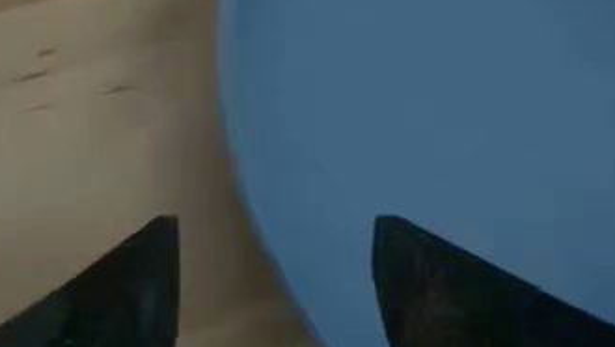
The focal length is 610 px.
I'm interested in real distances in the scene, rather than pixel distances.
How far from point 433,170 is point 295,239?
0.050 meters

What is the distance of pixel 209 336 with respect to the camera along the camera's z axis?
0.430ft

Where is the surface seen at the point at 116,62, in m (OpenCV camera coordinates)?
(-0.043, -0.025, 0.132)

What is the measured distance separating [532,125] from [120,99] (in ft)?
0.401

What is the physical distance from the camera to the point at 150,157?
13.2 centimetres

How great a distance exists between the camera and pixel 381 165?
16.1 cm

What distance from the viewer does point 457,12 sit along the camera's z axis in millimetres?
185

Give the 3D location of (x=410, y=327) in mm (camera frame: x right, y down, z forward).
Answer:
(15, 22, 92)

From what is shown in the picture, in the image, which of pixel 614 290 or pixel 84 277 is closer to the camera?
pixel 84 277

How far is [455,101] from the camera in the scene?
17.8cm

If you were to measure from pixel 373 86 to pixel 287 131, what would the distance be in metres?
0.031

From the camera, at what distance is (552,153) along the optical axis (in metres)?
0.189

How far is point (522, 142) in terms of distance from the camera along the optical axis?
18.5cm

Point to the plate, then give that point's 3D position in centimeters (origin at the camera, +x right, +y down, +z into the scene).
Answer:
[505,62], at (5.9, -3.4, 18.9)

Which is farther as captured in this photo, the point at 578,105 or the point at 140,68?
the point at 578,105

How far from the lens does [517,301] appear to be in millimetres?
75

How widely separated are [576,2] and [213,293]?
5.93 inches

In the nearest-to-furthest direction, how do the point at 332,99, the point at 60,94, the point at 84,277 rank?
the point at 84,277 → the point at 60,94 → the point at 332,99
